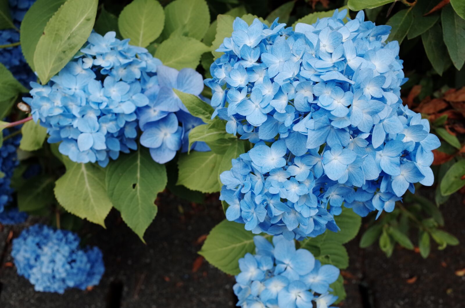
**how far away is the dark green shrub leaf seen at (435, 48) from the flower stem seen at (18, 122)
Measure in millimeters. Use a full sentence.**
Going straight from the flower stem seen at (18, 122) to the dark green shrub leaf seen at (435, 48) covers 524 millimetres.

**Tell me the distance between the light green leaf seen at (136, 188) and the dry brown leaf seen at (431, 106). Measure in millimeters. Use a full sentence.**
Measured point to point, the light green leaf seen at (136, 188) and the dry brown leaf seen at (431, 106) are 403 millimetres apart.

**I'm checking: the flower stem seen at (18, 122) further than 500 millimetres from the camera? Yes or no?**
Yes

